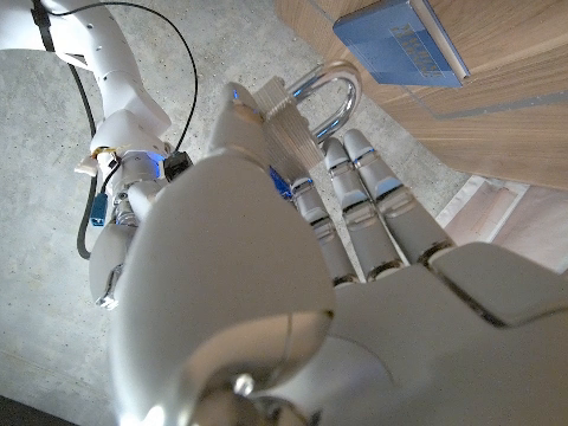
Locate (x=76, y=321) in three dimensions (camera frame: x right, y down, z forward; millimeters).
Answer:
(-744, 362, 1017)

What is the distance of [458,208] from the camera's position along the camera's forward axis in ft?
2.54

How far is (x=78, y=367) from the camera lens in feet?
3.49

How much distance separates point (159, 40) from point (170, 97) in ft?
0.46

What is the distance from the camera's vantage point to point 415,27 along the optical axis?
382 millimetres

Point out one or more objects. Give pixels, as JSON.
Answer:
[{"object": "shackle", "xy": [324, 96]}]

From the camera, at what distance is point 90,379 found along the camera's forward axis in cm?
107.6

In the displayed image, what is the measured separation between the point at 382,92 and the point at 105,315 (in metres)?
1.16

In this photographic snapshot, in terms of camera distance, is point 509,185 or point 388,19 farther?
point 509,185

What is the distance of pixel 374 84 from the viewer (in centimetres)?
71.1

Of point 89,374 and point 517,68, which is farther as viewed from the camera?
point 89,374

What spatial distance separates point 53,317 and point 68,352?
137 mm

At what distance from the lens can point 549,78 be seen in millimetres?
318

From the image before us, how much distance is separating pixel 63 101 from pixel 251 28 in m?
0.59

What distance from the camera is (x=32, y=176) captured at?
0.90 meters

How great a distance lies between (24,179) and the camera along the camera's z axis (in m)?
0.90

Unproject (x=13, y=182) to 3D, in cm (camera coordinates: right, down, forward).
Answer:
(-83.4, -8.5, 90.2)

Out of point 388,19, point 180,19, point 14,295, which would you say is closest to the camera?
point 388,19
